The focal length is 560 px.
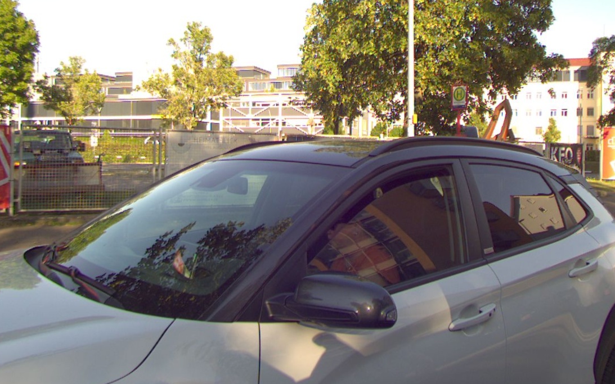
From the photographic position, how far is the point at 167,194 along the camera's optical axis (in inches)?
100

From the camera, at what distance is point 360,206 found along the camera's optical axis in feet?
12.4

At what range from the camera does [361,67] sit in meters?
18.2

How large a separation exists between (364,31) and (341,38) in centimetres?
75

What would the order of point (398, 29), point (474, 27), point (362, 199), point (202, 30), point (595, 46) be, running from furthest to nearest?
point (595, 46), point (202, 30), point (398, 29), point (474, 27), point (362, 199)

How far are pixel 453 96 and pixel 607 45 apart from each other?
3135cm

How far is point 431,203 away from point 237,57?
97.4ft

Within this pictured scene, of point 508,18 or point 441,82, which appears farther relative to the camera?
point 441,82

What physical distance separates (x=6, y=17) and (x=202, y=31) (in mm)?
9997

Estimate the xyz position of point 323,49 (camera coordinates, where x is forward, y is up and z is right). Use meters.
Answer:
(16.96, 4.23, 0.48)

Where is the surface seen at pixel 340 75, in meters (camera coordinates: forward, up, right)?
(18.81, 3.80, 1.12)

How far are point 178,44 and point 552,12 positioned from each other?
21.1 metres

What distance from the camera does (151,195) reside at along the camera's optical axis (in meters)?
2.54

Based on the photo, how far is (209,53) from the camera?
3131 cm

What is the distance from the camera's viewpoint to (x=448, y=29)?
15.6 metres

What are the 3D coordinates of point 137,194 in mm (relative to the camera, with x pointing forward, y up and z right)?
(2713, -9, -838)

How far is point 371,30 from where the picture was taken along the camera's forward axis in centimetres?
1890

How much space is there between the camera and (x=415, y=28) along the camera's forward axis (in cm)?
1443

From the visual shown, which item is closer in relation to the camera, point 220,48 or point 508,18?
point 508,18

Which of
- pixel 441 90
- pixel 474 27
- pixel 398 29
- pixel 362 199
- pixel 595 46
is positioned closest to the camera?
pixel 362 199

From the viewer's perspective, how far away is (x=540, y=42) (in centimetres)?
1669

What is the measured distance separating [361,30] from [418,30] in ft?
7.13
